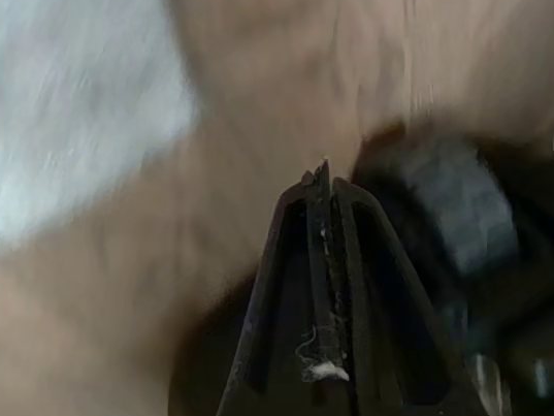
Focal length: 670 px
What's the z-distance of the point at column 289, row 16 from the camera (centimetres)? 40.4 cm.
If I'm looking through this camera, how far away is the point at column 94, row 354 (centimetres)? 55.1 cm.
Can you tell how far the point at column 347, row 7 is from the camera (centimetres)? 42.5 cm.
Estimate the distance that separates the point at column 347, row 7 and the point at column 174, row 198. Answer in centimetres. 17.1 cm.
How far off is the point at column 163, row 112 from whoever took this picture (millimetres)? 396 mm.
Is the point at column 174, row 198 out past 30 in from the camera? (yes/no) No.
